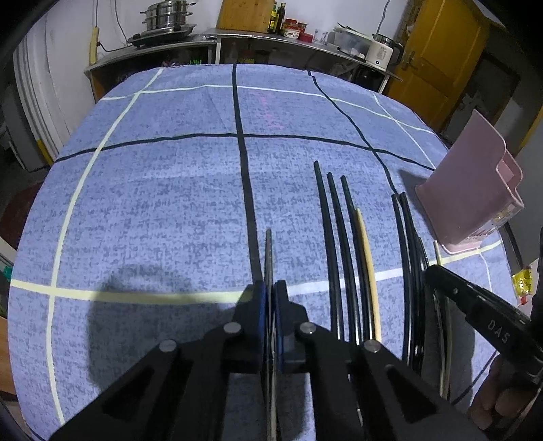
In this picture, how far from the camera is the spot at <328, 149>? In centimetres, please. Looks like 20.8 cm.
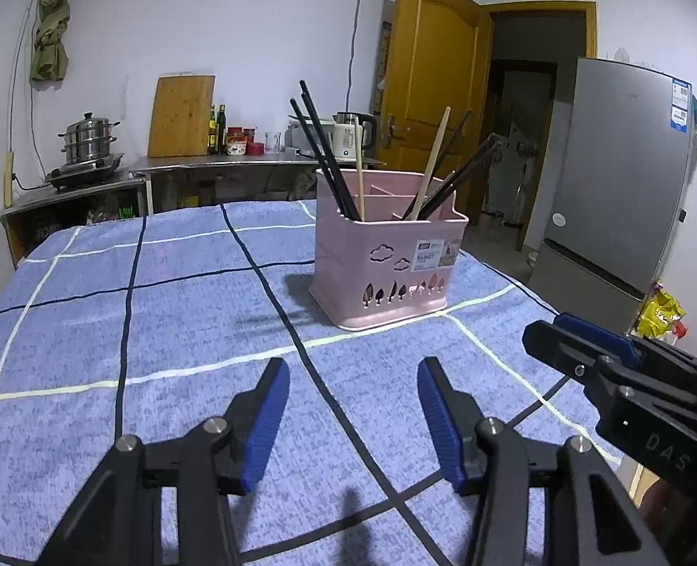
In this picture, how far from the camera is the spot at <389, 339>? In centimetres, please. Looks like 29.5 cm.
